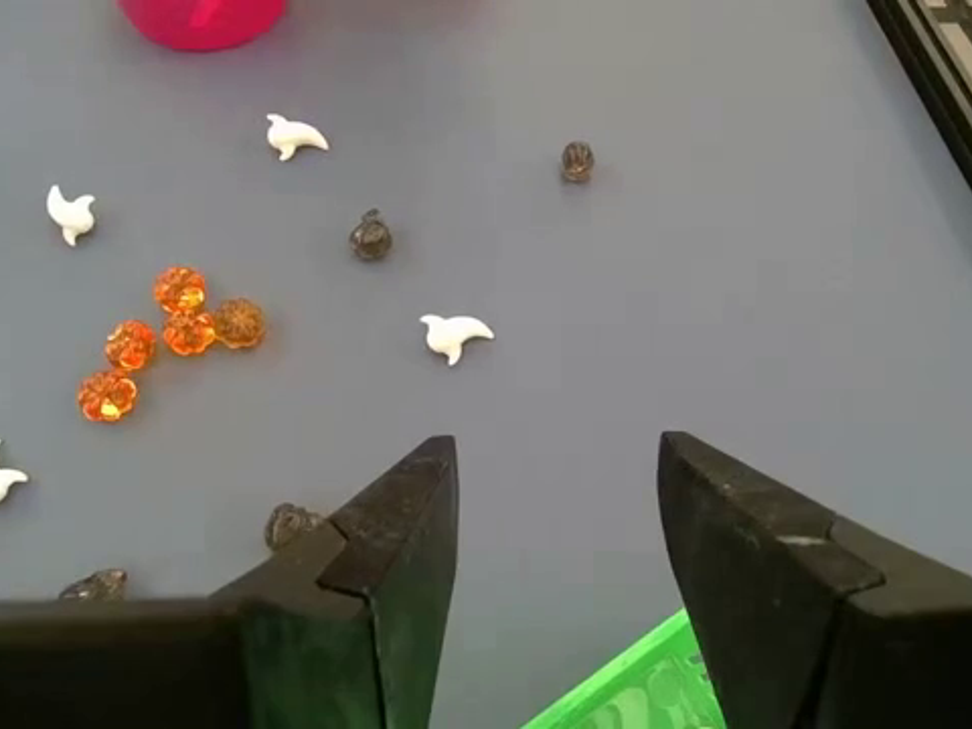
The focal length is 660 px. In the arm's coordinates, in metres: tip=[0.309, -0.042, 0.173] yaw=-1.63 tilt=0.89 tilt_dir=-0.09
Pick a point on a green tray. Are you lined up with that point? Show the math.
Green tray: pixel (646, 691)
Going straight down, the gripper lands at: (499, 636)
Offset right in the image ~ 0.049 m
Offset up in the image ~ -0.021 m
Image right, in the arm's axes = (cos(yaw), sin(yaw)) = (cos(-1.63), sin(-1.63)) = (-0.059, -0.998)
Image up, in the arm's axes = (-sin(yaw), cos(yaw)) = (0.998, -0.059)
Move = offset right * image right + offset up * image up = 0.049 * (-0.059, -0.998) + (-0.021) * (0.998, -0.059) = (-0.024, -0.048) m
Goal = tip + move = (0.309, -0.042) + (-0.024, -0.048) = (0.285, -0.090) m
Distance to move = sqrt((-0.024)**2 + (-0.048)**2) = 0.054 m
Lined up (within 0.02 m)? 0.054 >= 0.02, so no
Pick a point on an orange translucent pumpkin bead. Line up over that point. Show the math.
Orange translucent pumpkin bead: pixel (179, 284)
Going straight down, the gripper lands at: (499, 636)
Offset right in the image ~ -0.154 m
Offset up in the image ~ 0.151 m
Image right, in the arm's axes = (cos(yaw), sin(yaw)) = (cos(-1.63), sin(-1.63)) = (-0.059, -0.998)
Image up, in the arm's axes = (-sin(yaw), cos(yaw)) = (0.998, -0.059)
Move = offset right * image right + offset up * image up = -0.154 * (-0.059, -0.998) + 0.151 * (0.998, -0.059) = (0.160, 0.145) m
Goal = tip + move = (0.309, -0.042) + (0.160, 0.145) = (0.469, 0.103) m
Distance to move = sqrt(0.160**2 + 0.145**2) = 0.216 m
Lined up before the move (within 0.02 m)? 0.216 >= 0.02, so no
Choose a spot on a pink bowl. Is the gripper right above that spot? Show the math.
Pink bowl: pixel (193, 31)
Going straight down, the gripper lands at: (499, 636)
Offset right in the image ~ -0.182 m
Offset up in the image ~ 0.324 m
Image right, in the arm's axes = (cos(yaw), sin(yaw)) = (cos(-1.63), sin(-1.63)) = (-0.059, -0.998)
Image up, in the arm's axes = (-sin(yaw), cos(yaw)) = (0.998, -0.059)
Move = offset right * image right + offset up * image up = -0.182 * (-0.059, -0.998) + 0.324 * (0.998, -0.059) = (0.334, 0.163) m
Goal = tip + move = (0.309, -0.042) + (0.334, 0.163) = (0.643, 0.121) m
Distance to move = sqrt(0.334**2 + 0.163**2) = 0.372 m
Lined up (within 0.02 m)? 0.372 >= 0.02, so no
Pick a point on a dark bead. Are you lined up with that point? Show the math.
Dark bead: pixel (371, 239)
Going straight down, the gripper lands at: (499, 636)
Offset right in the image ~ -0.065 m
Offset up in the image ~ 0.180 m
Image right, in the arm's axes = (cos(yaw), sin(yaw)) = (cos(-1.63), sin(-1.63)) = (-0.059, -0.998)
Image up, in the arm's axes = (-sin(yaw), cos(yaw)) = (0.998, -0.059)
Move = offset right * image right + offset up * image up = -0.065 * (-0.059, -0.998) + 0.180 * (0.998, -0.059) = (0.183, 0.054) m
Goal = tip + move = (0.309, -0.042) + (0.183, 0.054) = (0.492, 0.012) m
Distance to move = sqrt(0.183**2 + 0.054**2) = 0.191 m
Lined up (within 0.02 m)? 0.191 >= 0.02, so no
